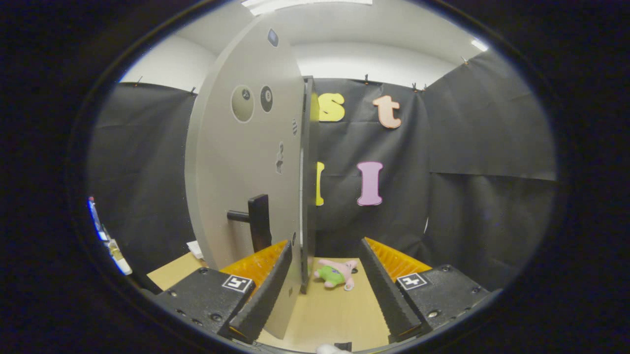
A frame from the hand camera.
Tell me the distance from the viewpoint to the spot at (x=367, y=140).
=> about 0.963 meters
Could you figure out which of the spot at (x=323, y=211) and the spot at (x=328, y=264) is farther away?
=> the spot at (x=323, y=211)
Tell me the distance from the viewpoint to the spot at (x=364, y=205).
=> about 0.981 meters
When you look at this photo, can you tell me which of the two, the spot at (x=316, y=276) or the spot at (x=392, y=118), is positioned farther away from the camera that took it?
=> the spot at (x=392, y=118)
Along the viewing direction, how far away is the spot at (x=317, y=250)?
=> about 1.032 meters
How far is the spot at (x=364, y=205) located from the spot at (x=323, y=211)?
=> about 0.275 meters
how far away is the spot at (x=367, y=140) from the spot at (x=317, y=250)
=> about 0.928 meters
